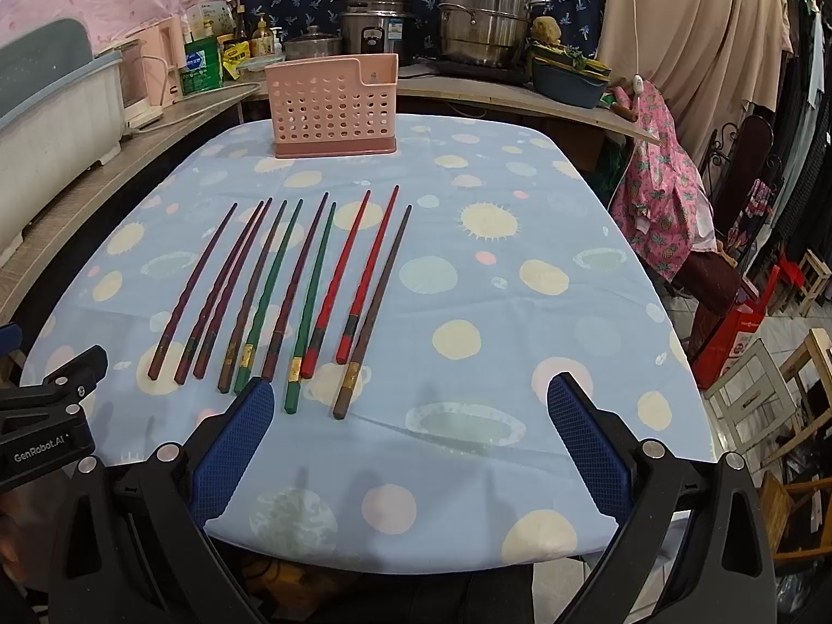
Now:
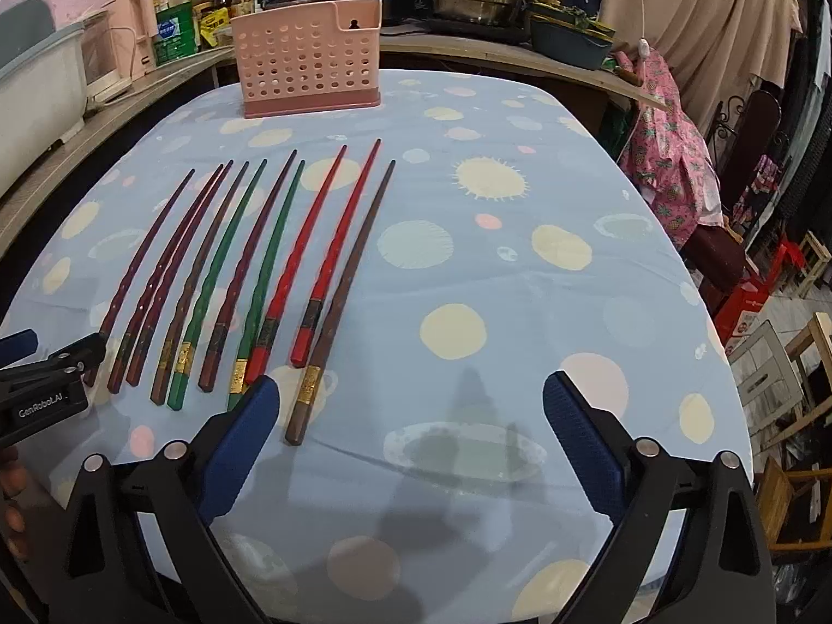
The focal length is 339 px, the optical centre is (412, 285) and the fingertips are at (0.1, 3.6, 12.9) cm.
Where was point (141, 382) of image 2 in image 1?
[206, 375]
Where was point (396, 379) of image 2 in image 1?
[415, 373]
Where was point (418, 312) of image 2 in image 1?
[431, 325]
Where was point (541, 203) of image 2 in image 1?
[530, 241]
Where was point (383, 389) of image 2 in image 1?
[405, 379]
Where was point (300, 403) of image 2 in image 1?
[345, 388]
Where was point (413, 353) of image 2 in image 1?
[427, 354]
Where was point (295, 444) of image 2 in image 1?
[340, 418]
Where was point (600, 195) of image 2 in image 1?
[582, 233]
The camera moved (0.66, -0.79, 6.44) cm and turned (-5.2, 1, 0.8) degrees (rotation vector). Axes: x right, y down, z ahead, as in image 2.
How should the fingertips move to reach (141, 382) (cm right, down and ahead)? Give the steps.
Same point in image 1: (206, 375)
Lens distortion: too large to triangulate
Depth ≈ 14.4 cm
Right of the camera ≈ -15.8 cm
Down from the camera ≈ 5.6 cm
From the fingertips = (right, down, depth) − fingertips = (-15.8, 5.6, 14.4) − (0.1, 3.6, 12.9) = (-15.9, 2.0, 1.5) cm
Would closing now pinch that exact spot? no
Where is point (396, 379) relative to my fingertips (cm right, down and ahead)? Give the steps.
Same point in image 1: (415, 373)
Lens distortion: small
Without the rotation = (415, 373) rotated by (5.2, -1, -0.8) degrees = (410, 341)
Shift in y = 341 − 379 = -38 px
Pixels from centre = 341 − 285 = 56 px
Depth = (focal length × move down − pixels from centre × move ahead) / shift = (339 × (-0.79) − 56 × 6.44) / (-38) = (-267.81 − 360.64) / (-38) = -628.45 / (-38) = 16.5 cm
Right of the camera = (x − centre x) × depth / focal length = (396 − 412) × 16.5 / 339 = -0.8 cm
Down from the camera = (y − centre y) × depth / focal length = (379 − 285) × 16.5 / 339 = 4.6 cm
From the fingertips = (right, down, depth) − fingertips = (-0.8, 4.6, 16.5) − (0.1, 3.6, 12.9) = (-0.9, 1.0, 3.6) cm
Would closing now pinch that exact spot? no
